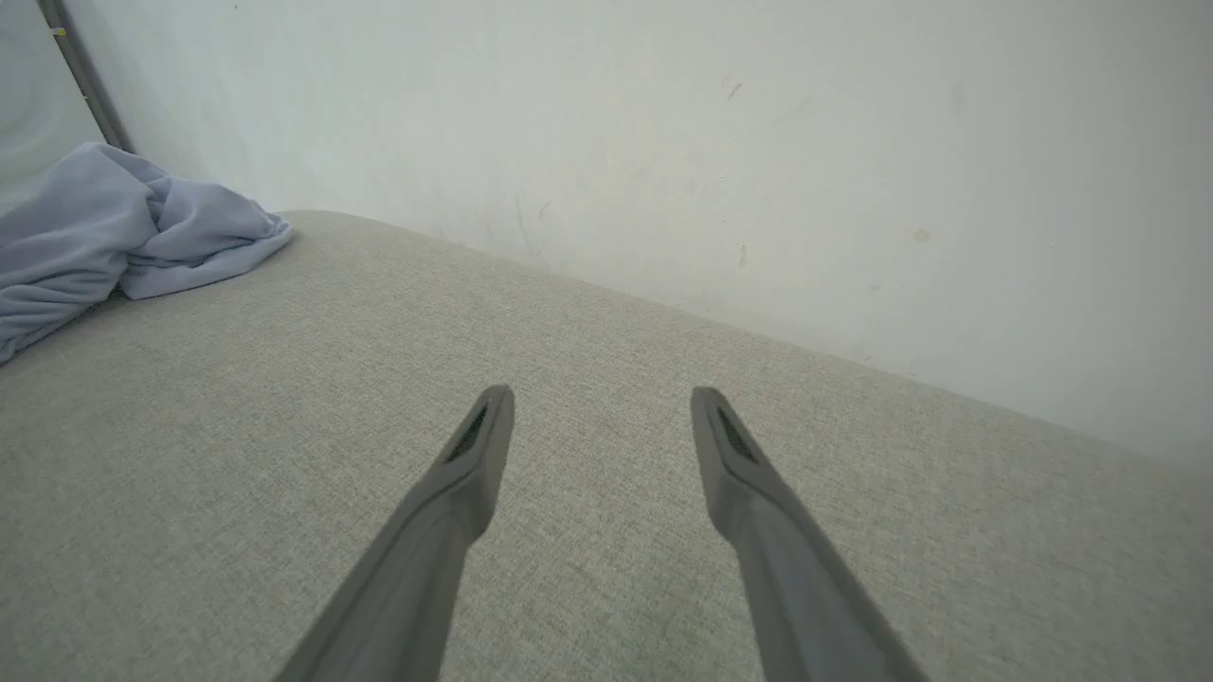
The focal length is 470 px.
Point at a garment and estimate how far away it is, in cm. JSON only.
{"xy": [96, 227], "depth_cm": 28.4}
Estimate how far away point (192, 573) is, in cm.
14.5
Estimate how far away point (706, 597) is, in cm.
14.2
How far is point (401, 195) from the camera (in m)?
0.652
